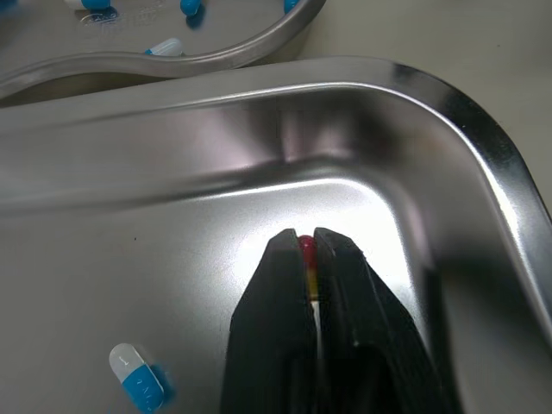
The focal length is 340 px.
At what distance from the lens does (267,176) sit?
0.113m

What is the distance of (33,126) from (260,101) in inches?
2.75

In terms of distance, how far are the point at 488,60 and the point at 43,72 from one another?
6.07 inches

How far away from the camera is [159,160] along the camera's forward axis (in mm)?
111

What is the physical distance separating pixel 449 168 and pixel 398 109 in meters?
0.021

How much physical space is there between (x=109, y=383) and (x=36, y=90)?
9.7 centimetres

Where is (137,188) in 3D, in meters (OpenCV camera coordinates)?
(-0.047, -0.006, 0.115)

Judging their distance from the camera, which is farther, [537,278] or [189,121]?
[189,121]

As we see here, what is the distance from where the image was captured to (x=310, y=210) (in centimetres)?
10.7

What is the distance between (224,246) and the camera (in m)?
0.106

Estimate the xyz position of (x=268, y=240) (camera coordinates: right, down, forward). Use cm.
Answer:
(-0.3, 1.0, 10.5)

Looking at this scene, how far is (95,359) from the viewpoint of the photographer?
9.8 centimetres

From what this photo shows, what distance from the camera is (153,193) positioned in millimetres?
115

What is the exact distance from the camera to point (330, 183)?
0.361 ft

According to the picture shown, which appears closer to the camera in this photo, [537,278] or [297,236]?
[537,278]

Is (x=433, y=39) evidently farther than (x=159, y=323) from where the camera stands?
Yes

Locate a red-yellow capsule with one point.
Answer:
(306, 252)

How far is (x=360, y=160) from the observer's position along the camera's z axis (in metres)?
0.109
